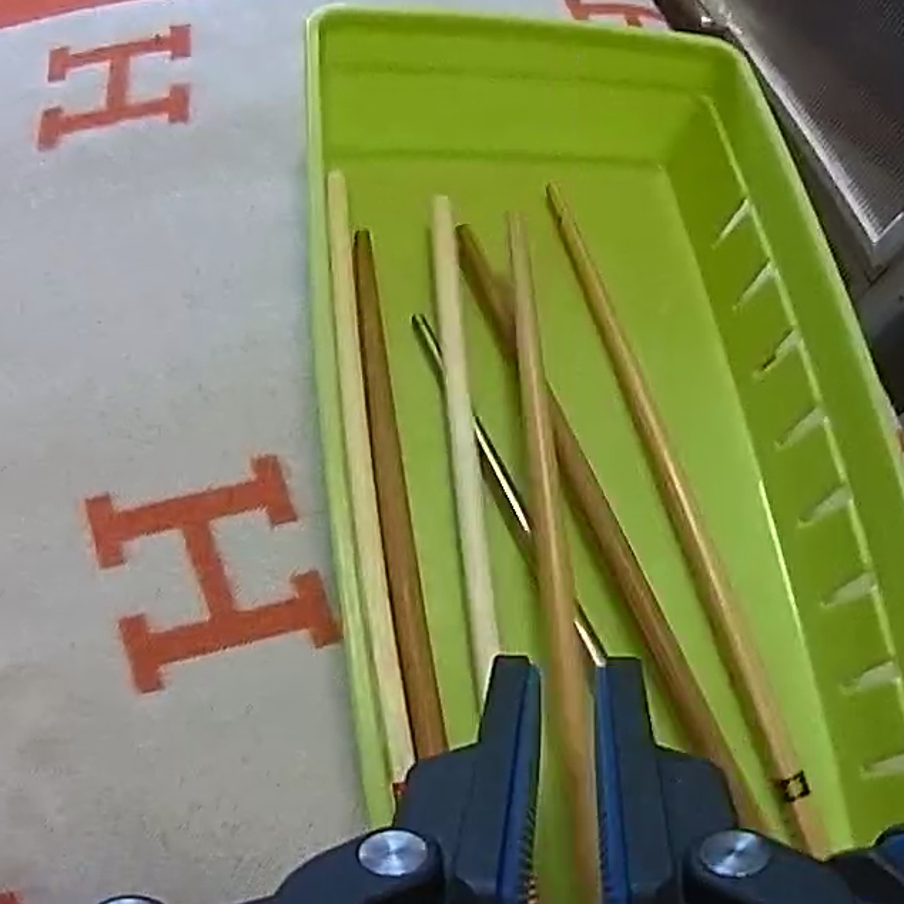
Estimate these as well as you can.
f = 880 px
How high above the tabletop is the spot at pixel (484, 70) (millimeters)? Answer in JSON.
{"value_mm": 32}
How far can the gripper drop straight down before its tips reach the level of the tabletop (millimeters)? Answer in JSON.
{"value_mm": 57}
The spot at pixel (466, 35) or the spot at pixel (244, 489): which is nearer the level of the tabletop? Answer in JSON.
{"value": "spot at pixel (244, 489)"}
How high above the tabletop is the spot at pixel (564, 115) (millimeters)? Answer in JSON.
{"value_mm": 19}
